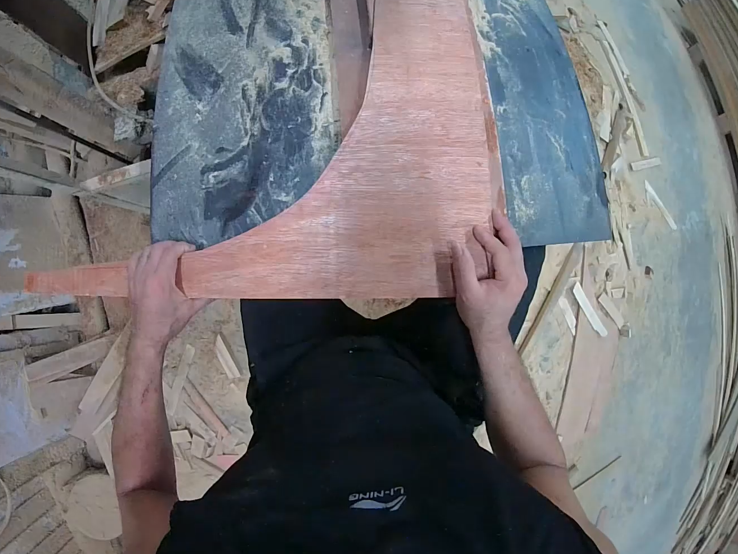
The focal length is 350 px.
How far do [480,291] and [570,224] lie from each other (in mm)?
205

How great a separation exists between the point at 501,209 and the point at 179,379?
3.760 feet

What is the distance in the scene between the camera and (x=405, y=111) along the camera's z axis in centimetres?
40.4

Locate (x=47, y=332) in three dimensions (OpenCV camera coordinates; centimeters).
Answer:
(-119.3, 20.5, 85.9)

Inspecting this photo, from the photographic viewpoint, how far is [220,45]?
420 mm

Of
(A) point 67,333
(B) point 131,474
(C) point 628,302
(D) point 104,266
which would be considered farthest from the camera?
(C) point 628,302

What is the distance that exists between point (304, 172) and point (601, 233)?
17.54 inches

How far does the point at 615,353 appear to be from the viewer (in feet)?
3.75

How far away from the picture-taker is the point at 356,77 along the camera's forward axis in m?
0.42

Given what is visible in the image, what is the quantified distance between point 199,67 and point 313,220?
326 millimetres

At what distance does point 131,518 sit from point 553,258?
1.33 metres

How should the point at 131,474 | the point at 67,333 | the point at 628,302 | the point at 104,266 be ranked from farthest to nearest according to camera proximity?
the point at 628,302, the point at 67,333, the point at 104,266, the point at 131,474

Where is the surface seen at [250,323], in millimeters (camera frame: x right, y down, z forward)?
(-213, 84, 596)

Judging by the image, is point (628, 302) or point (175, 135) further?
point (628, 302)

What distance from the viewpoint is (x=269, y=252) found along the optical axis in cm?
40.3

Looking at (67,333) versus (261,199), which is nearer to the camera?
(261,199)

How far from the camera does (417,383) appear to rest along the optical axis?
43.9cm

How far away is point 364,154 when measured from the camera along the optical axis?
15.90 inches

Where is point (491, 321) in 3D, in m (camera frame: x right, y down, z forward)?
(0.142, 0.052, 0.384)

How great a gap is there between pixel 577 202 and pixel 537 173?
0.258ft

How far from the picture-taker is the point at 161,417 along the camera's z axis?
354 mm

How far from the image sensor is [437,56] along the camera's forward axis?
0.40 meters
